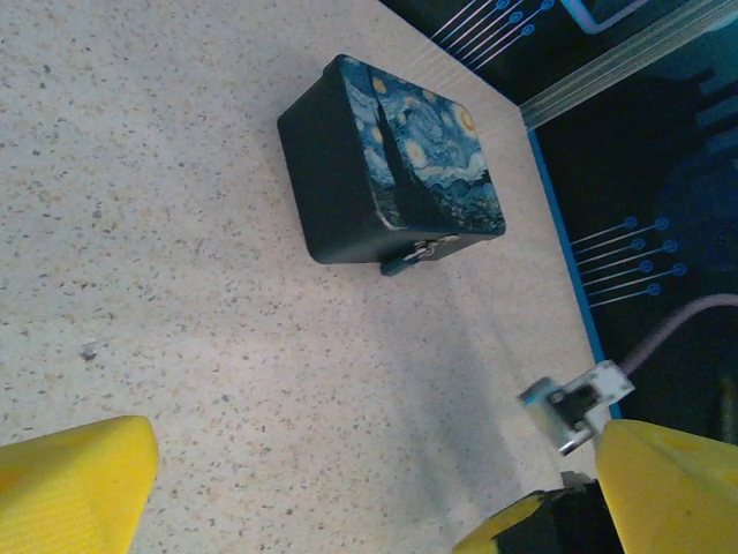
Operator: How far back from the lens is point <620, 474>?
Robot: Point <620, 474> appears at a camera distance of 8 cm.
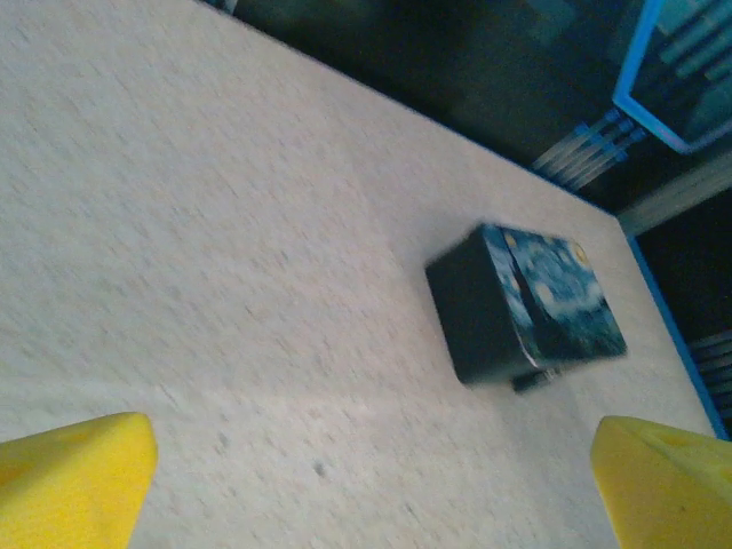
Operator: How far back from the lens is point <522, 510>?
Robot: Point <522, 510> appears at a camera distance of 36 cm.
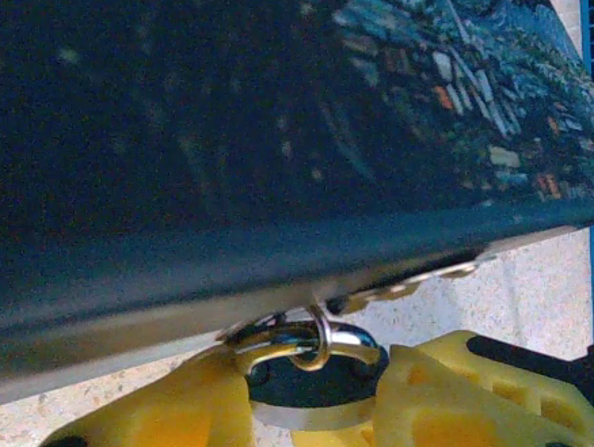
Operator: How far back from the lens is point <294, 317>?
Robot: Point <294, 317> appears at a camera distance of 9 cm.
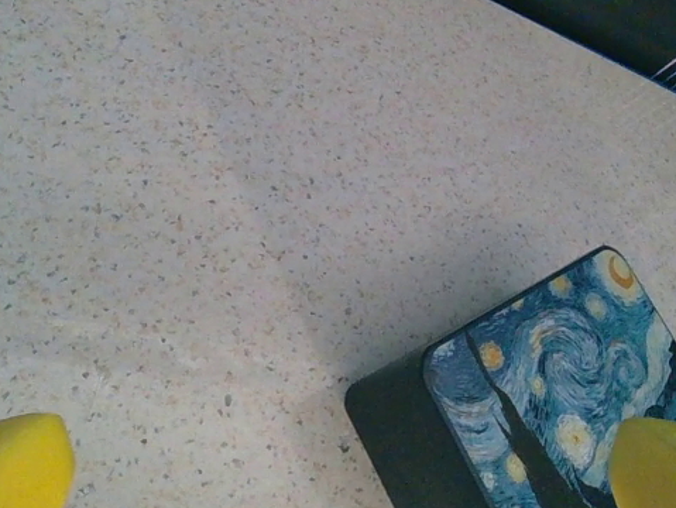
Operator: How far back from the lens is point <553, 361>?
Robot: Point <553, 361> appears at a camera distance of 26 cm.
